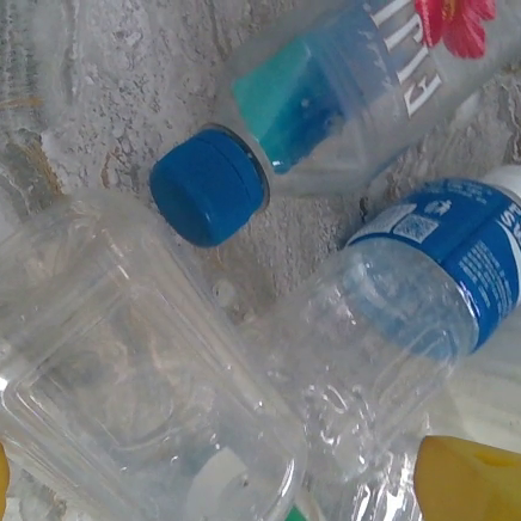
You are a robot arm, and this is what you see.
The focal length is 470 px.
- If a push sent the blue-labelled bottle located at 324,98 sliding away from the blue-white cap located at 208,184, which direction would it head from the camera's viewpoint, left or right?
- Right
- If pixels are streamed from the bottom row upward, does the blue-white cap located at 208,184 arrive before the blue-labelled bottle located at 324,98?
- Yes
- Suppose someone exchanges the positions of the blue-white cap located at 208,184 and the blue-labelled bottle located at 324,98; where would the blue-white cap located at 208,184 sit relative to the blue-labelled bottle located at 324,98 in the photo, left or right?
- Right
